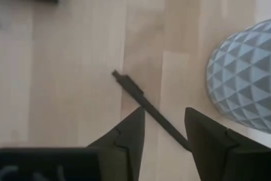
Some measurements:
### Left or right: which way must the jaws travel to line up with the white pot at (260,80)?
Going by the photo, right.

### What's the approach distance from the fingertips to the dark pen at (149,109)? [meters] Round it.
I'd say 0.08 m.

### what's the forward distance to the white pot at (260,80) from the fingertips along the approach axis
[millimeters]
It's 44 mm.

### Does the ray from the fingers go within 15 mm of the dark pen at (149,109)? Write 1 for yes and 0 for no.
0

